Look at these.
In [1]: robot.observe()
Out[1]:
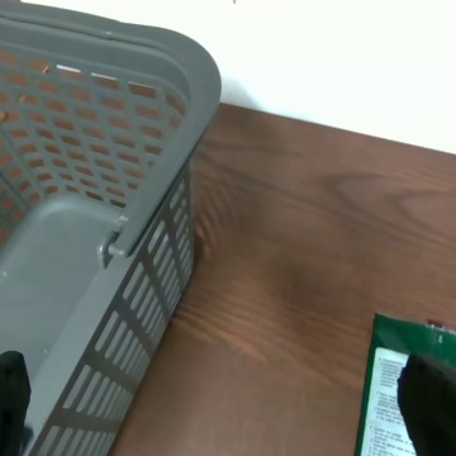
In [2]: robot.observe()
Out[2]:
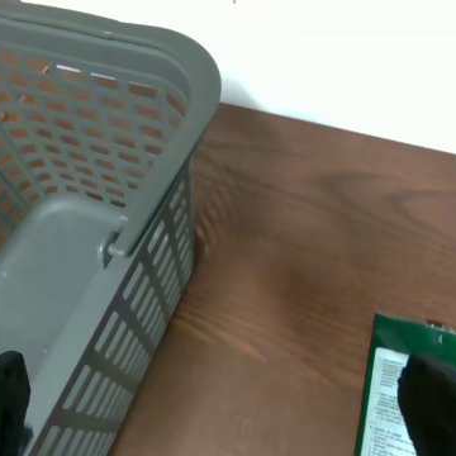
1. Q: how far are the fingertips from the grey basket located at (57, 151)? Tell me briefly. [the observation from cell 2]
Something like 0.427 metres.
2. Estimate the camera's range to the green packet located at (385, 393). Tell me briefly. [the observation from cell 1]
Looks like 0.412 metres.
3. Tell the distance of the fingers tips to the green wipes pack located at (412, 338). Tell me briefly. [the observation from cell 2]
Close to 0.419 metres.
